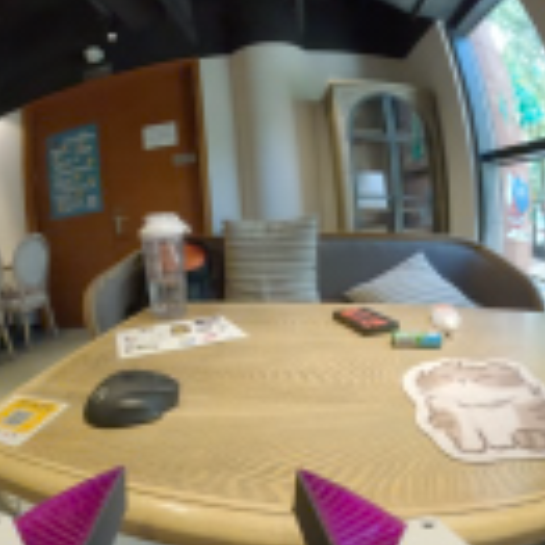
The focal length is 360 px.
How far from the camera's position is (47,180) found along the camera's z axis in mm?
3061

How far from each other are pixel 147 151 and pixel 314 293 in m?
2.260

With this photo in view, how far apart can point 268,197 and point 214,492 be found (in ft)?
9.206

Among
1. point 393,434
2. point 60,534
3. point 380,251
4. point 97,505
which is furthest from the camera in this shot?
point 380,251

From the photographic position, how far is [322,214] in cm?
303.4

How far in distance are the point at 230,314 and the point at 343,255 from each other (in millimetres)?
1036

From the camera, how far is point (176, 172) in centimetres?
312.6

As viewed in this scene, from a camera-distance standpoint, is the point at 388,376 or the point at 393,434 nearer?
the point at 393,434

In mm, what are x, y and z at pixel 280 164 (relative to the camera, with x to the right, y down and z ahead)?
(91, -887, 2893)

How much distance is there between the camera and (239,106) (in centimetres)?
287.9

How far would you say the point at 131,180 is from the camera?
311.8 centimetres

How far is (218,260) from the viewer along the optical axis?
174.1 cm

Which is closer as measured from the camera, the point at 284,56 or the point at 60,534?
the point at 60,534

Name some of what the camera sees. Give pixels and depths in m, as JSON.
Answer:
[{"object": "yellow card", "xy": [14, 418], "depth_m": 0.330}, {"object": "dark red box", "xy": [364, 318], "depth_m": 0.649}, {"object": "printed mat", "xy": [497, 405], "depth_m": 0.352}, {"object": "paper", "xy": [176, 334], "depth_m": 0.626}, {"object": "round wooden table", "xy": [284, 413], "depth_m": 0.364}, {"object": "dark mouse", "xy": [135, 401], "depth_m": 0.343}]

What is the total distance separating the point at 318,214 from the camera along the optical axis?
303.5 centimetres

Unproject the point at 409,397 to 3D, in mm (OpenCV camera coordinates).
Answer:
(167, 137, 392)

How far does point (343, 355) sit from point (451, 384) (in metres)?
0.170

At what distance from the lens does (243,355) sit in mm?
526
